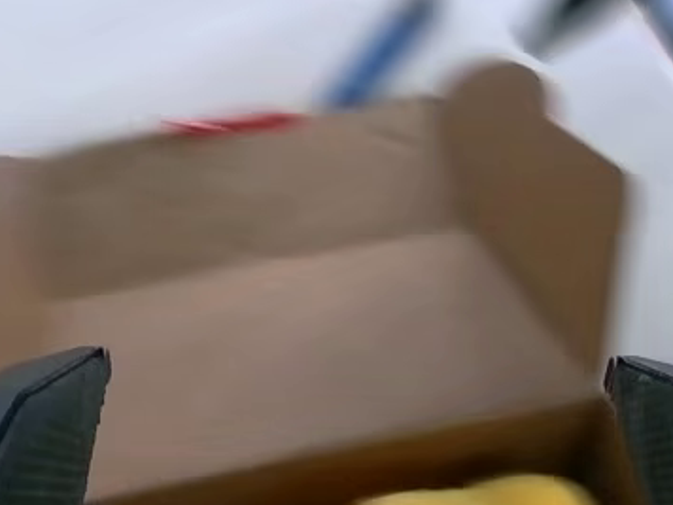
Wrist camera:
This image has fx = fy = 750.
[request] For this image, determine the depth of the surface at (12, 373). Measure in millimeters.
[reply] Looks like 81 millimeters.
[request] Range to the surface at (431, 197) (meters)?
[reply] 0.287 meters or so.
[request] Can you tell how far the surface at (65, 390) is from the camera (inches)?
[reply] Looks like 3.3 inches.
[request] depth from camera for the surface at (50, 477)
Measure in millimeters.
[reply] That's 78 millimeters.
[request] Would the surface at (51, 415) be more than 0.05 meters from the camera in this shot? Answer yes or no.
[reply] yes
